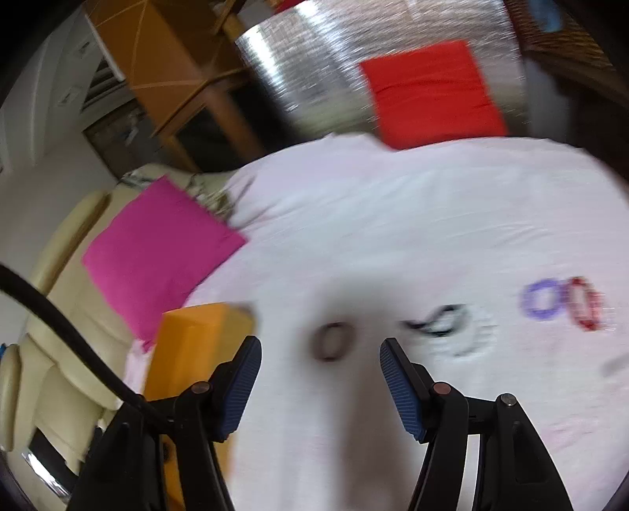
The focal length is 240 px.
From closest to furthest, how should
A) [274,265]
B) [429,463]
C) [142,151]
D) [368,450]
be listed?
[429,463] → [368,450] → [274,265] → [142,151]

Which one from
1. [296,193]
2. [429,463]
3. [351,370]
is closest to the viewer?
[429,463]

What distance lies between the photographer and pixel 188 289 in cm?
49.9

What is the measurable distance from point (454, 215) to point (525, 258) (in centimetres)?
12.9

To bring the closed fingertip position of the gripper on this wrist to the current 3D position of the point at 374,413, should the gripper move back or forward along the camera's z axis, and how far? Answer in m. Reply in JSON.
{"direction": "forward", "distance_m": 0.076}

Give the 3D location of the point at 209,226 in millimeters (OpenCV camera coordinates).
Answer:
(-267, -125, 539)

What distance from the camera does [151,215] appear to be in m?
0.497

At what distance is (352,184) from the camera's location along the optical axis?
0.503 metres

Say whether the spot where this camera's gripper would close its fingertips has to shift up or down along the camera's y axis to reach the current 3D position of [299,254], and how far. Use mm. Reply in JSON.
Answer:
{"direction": "up", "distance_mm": 77}

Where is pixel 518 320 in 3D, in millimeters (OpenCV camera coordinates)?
(207, 45, 185)

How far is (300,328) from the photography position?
0.314m

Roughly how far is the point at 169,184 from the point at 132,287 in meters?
0.319

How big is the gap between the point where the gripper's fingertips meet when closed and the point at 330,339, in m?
0.162

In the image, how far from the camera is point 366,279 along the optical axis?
315mm

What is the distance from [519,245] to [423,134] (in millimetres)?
487

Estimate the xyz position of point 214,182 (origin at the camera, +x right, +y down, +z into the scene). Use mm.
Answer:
(-391, -354, 791)

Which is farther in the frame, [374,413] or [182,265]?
[182,265]

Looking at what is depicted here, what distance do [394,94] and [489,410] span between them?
817 millimetres

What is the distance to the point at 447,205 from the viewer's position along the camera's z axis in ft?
1.091

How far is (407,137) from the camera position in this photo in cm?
57.8

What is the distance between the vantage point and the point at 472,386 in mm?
175

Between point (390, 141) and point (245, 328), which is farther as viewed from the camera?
point (390, 141)

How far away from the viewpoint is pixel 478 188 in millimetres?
326

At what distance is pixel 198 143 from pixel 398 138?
0.783 m

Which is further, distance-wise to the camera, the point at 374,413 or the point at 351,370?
the point at 351,370

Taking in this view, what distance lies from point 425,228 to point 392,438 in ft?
0.902

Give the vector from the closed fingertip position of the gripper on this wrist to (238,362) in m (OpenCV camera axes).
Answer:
(-0.035, -0.001, -0.035)
